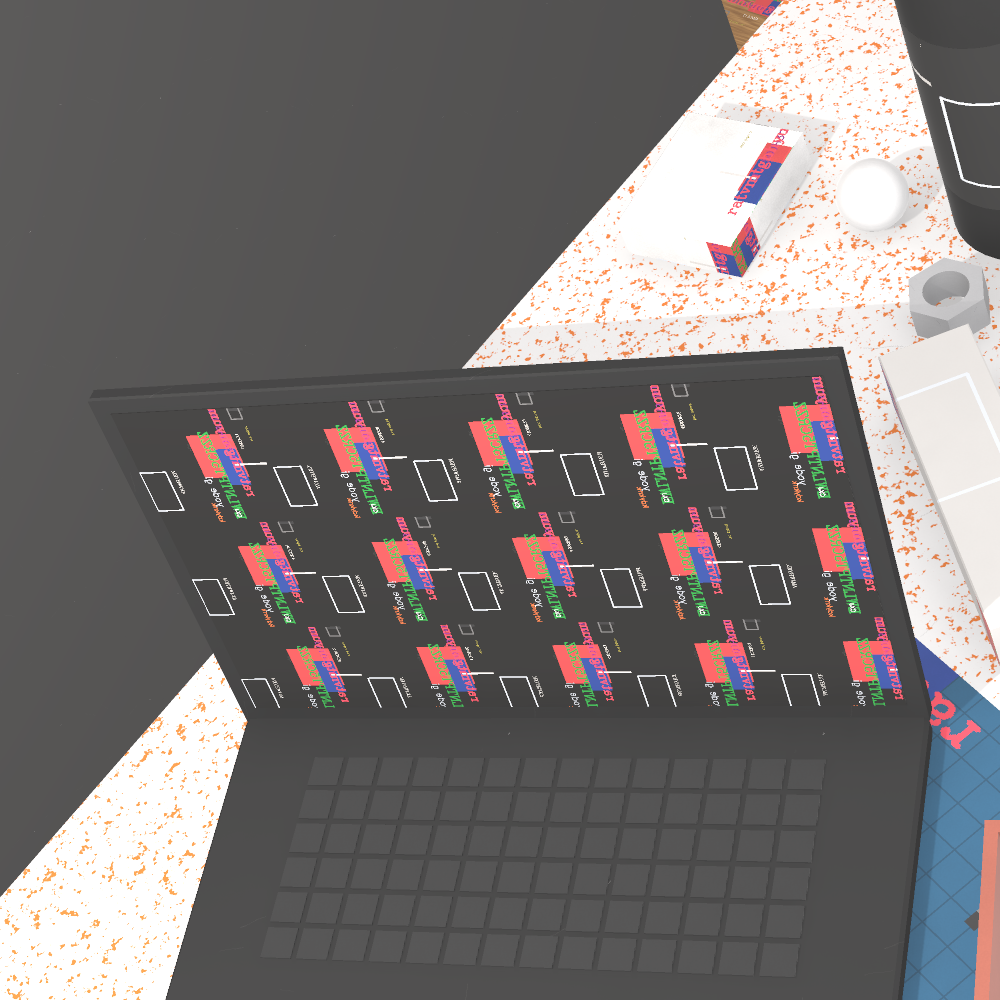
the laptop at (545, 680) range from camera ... 1.21 m.
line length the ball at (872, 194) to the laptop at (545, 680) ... 0.33 m.
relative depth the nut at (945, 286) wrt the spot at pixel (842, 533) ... 0.23 m.
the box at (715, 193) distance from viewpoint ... 1.39 m.
